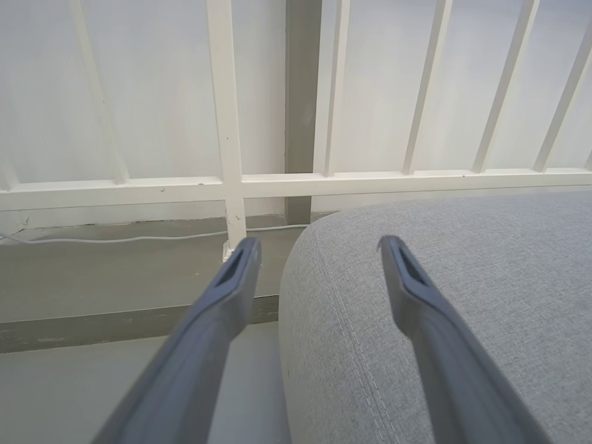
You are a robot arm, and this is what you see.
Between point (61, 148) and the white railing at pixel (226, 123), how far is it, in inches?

19.1 inches

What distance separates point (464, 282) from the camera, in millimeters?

231 millimeters

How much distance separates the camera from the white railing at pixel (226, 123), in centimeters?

54.9 centimeters

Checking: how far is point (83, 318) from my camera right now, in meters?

0.539 meters

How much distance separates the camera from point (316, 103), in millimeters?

738 millimeters

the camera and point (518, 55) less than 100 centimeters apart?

yes

